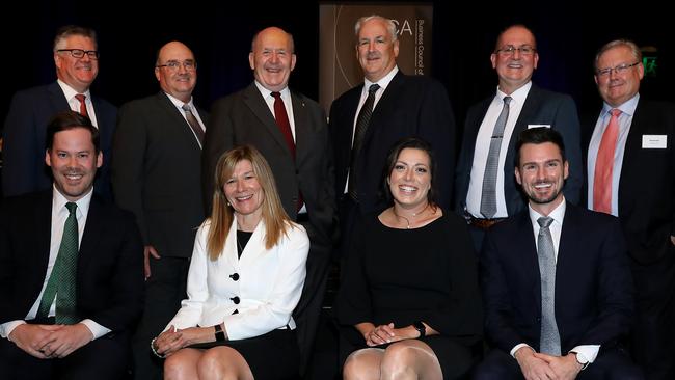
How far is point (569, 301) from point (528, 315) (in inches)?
6.8

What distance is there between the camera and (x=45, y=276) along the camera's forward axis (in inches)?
119

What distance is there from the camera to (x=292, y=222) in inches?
127

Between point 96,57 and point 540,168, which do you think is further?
point 96,57

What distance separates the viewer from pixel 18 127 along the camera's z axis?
3.77m

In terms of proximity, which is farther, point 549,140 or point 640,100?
point 640,100

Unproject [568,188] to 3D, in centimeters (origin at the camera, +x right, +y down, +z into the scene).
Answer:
(110, -1, 357)

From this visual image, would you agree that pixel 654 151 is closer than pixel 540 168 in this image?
No

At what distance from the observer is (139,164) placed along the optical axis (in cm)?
386

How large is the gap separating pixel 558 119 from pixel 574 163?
0.74 feet

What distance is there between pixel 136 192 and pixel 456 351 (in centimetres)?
184

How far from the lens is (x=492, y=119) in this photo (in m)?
3.81

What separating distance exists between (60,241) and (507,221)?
185 centimetres

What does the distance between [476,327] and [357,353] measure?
506 mm

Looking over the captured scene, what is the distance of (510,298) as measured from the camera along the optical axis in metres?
3.12

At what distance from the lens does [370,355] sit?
2.95m

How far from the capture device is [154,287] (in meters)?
3.97

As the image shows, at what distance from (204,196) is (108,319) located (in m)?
0.95

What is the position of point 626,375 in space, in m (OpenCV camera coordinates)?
(1.07, 0.68, 2.78)

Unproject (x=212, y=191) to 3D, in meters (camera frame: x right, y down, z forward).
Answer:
(-0.62, 0.01, 3.71)

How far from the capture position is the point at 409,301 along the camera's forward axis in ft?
10.3
